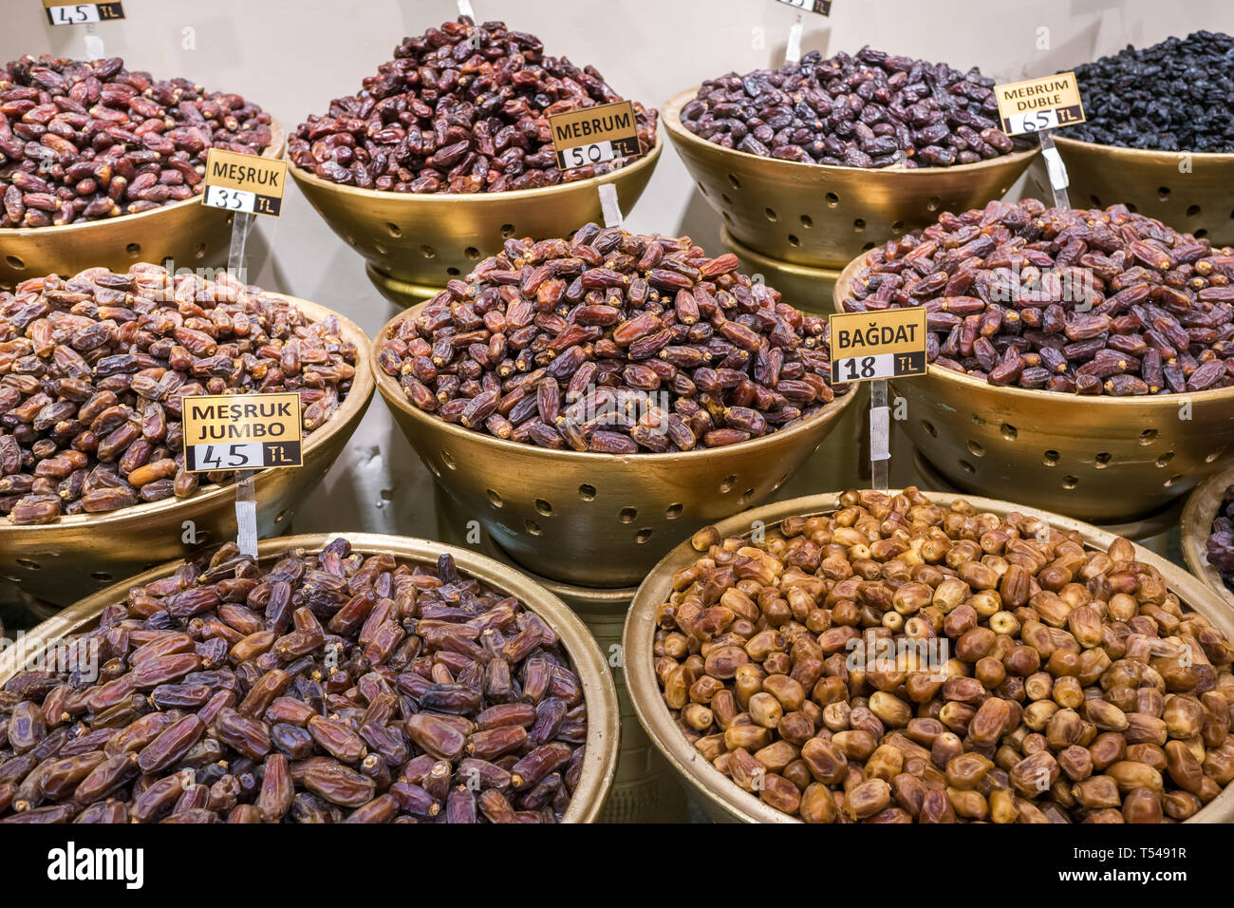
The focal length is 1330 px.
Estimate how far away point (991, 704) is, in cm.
81.9
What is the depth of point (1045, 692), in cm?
82.8
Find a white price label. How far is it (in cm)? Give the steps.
Pixel: (226, 456)
Opposite edges: (185, 457), (264, 455)
Size in pixels = sqrt((264 - 185)^2 + (457 - 455)^2) = 79 px
Actual size: about 5.6 cm
Distance = focal length * actual size / size in pixels = 1330 * 5.6 / 79 = 94.3 cm
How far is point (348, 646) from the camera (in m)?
0.900
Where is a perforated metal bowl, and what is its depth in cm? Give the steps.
Pixel: (593, 489)
Opposite edges: (427, 467), (775, 489)
Size in pixels = sqrt((775 - 427)^2 + (489 - 467)^2) = 349 px
Actual size: about 26.3 cm
Distance = focal length * actual size / size in pixels = 1330 * 26.3 / 349 = 100.2 cm
